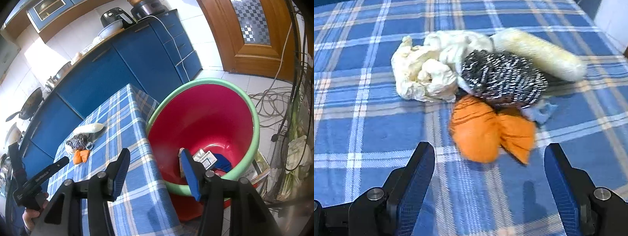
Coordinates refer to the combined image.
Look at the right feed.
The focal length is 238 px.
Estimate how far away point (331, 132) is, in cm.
16.6
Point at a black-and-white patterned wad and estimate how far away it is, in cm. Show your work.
Pixel: (504, 78)
Opposite edges: (463, 60), (541, 97)
Size in pixels = √((541 - 463)² + (97 - 60)²) = 86 px
Actual size ≈ 6.4 cm
Distance = focal length × actual size / size in pixels = 238 × 6.4 / 86 = 17.7 cm
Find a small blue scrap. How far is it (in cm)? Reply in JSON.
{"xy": [543, 112], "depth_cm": 19.5}
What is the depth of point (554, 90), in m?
0.226
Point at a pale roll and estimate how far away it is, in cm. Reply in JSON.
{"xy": [541, 53], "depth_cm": 18.5}
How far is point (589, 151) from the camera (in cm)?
18.1
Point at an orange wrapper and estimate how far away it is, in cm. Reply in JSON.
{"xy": [493, 133], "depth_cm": 16.3}
